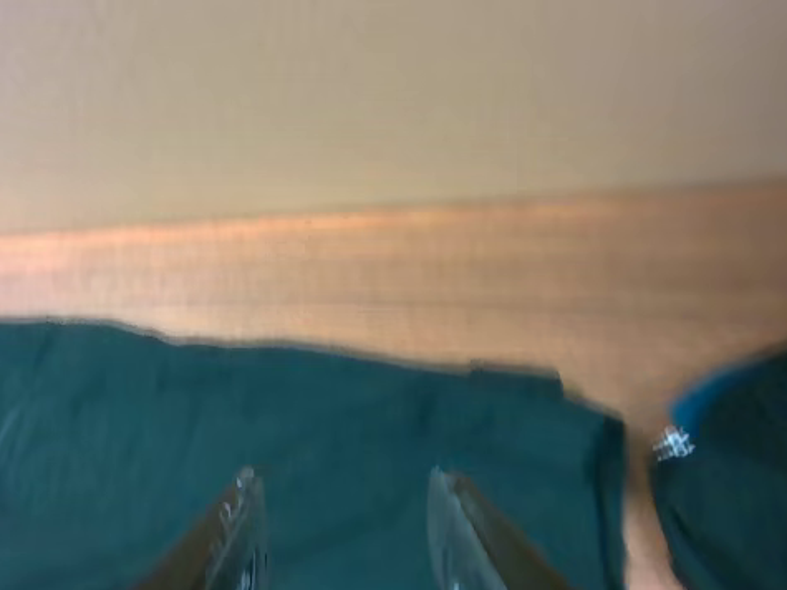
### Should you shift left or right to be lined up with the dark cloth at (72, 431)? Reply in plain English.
Left.

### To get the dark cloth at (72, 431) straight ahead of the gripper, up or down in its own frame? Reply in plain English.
You'd move down.

